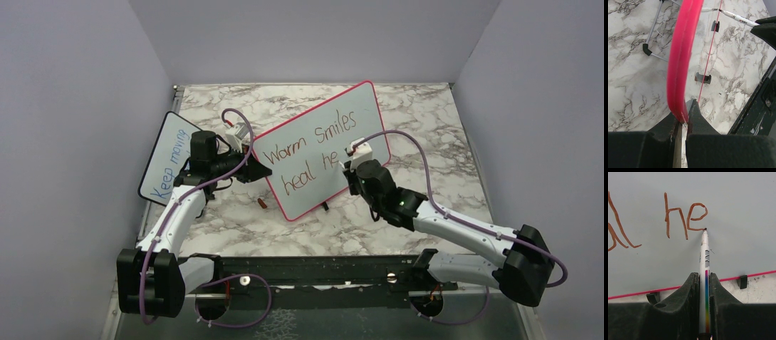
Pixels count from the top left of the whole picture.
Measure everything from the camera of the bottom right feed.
(1) Find out if the whiteboard near (764, 210) is farther than 40 centimetres from the camera
A. Yes
B. No
Solution: B
(2) Depth estimate for the spot at (695, 275), please.
A. 13 centimetres
B. 23 centimetres
Solution: A
(3) Let me know whether the white marker near (704, 259) is farther from the camera than 35 centimetres.
A. No
B. Yes
Solution: A
(4) how far apart the whiteboard near (764, 210) and the spot at (771, 261)
A. 10 centimetres
B. 14 centimetres
Solution: A
(5) Checking: how far is the white marker near (704, 259) from the spot at (695, 275)?
A. 3 centimetres
B. 4 centimetres
Solution: A
(6) Guess how far the spot at (685, 300) is from the lens.
A. 8 centimetres
B. 17 centimetres
Solution: A
